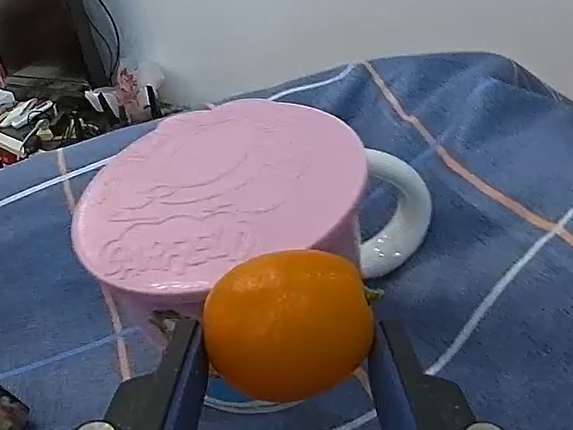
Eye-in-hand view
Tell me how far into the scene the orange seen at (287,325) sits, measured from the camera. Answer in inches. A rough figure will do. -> About 4 inches.
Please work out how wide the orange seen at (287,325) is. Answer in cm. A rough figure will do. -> About 4 centimeters across.
